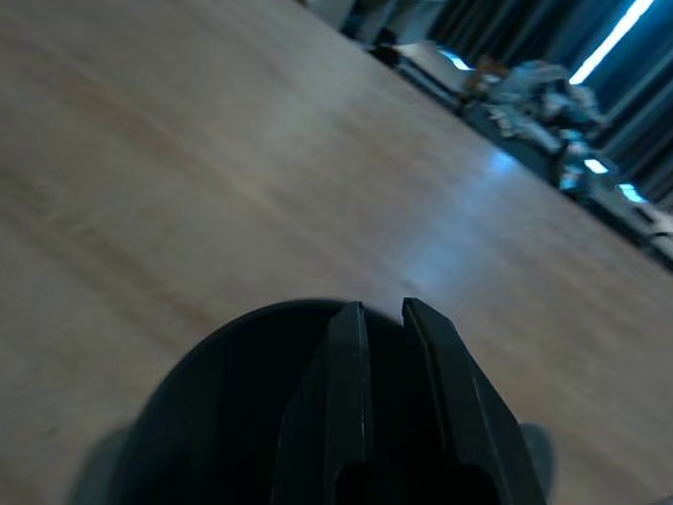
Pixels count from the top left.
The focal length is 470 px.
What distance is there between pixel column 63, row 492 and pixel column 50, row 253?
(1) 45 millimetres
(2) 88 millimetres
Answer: 2
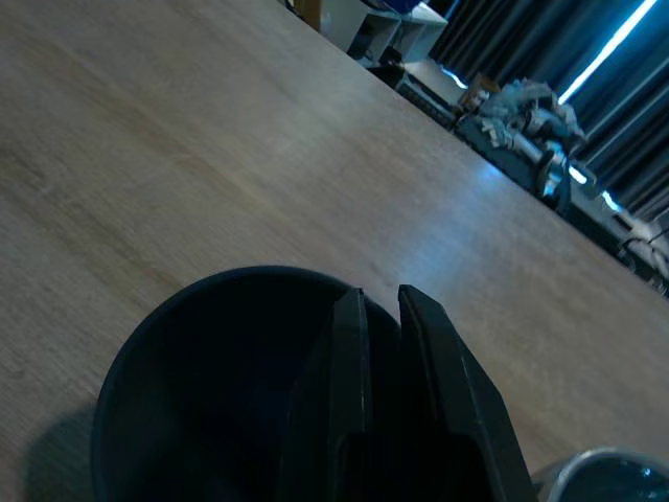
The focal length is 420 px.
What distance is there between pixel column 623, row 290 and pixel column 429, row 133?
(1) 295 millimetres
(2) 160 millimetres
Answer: 1
